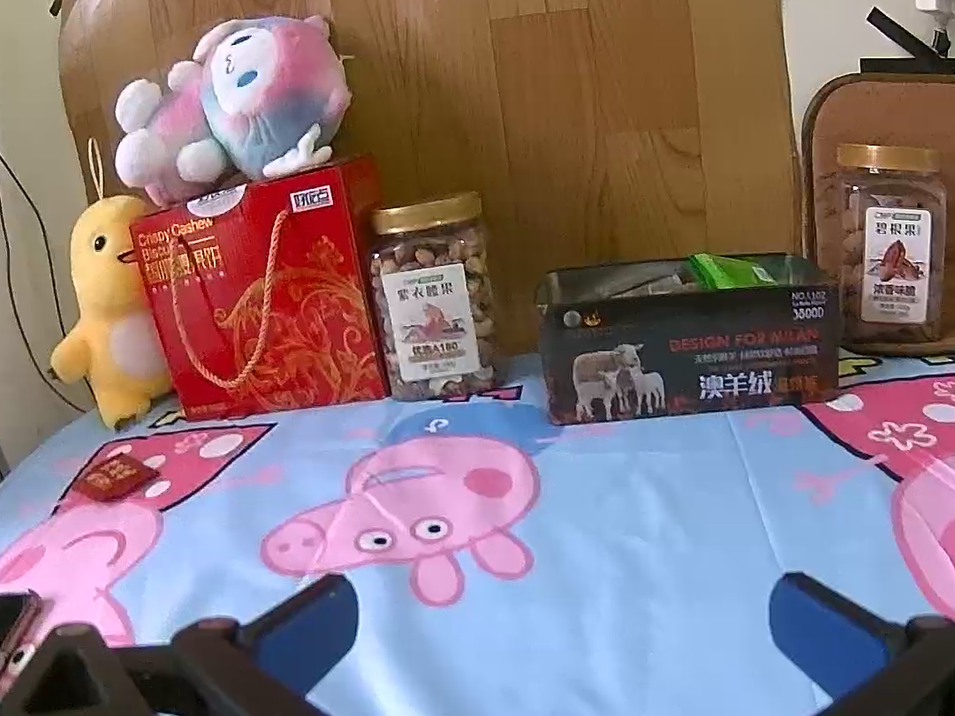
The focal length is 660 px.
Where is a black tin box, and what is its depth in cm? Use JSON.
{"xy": [689, 359], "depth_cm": 41.0}
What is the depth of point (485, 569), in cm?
30.6
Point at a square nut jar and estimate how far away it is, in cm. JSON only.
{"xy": [892, 244], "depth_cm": 46.2}
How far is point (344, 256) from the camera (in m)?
0.46
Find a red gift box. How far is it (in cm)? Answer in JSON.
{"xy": [265, 297], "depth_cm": 47.0}
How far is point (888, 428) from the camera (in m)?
0.38
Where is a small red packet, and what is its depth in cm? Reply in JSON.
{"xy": [112, 478], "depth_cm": 41.9}
